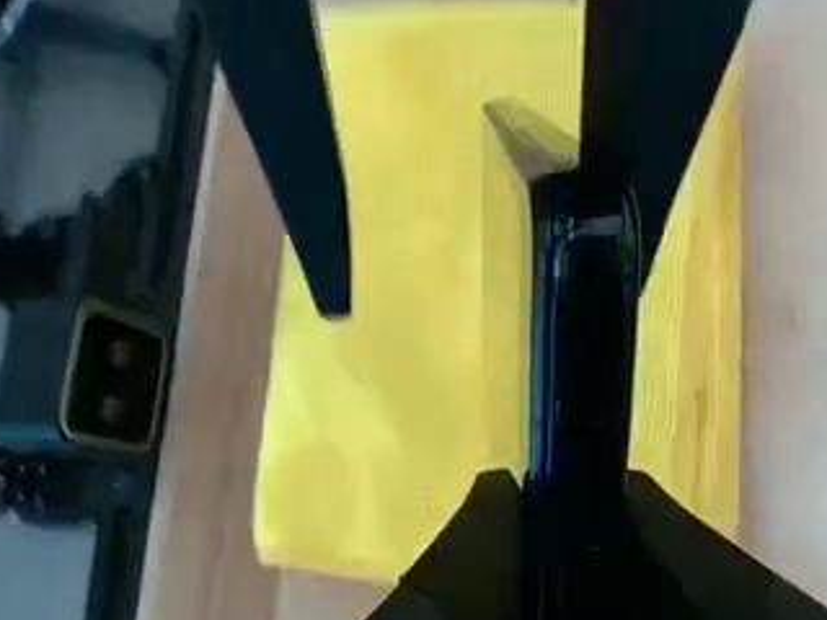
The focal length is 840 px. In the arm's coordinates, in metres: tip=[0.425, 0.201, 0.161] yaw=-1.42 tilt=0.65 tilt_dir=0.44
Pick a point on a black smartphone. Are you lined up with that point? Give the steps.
Black smartphone: pixel (580, 347)
Where the gripper would land, going straight down: (632, 564)
Gap right in the image: about 0.005 m (as if seen from straight overhead; perspective puts the point's pixel left of the landing spot)
Gap up in the image: about 0.013 m
Image right, in the arm's axes = (cos(yaw), sin(yaw)) = (cos(-1.42), sin(-1.42)) = (0.150, -0.989)
Image up, in the arm's axes = (-sin(yaw), cos(yaw)) = (0.989, 0.150)
Move = gap right * image right + gap up * image up = 0.005 * (0.150, -0.989) + 0.013 * (0.989, 0.150) = (0.014, -0.003) m
New position = tip + move = (0.425, 0.201) + (0.014, -0.003) = (0.439, 0.198) m
Distance to move = sqrt(0.014^2 + (-0.003)^2) = 0.014 m
Lined up (within 0.02 m)? 0.014 < 0.02, so yes
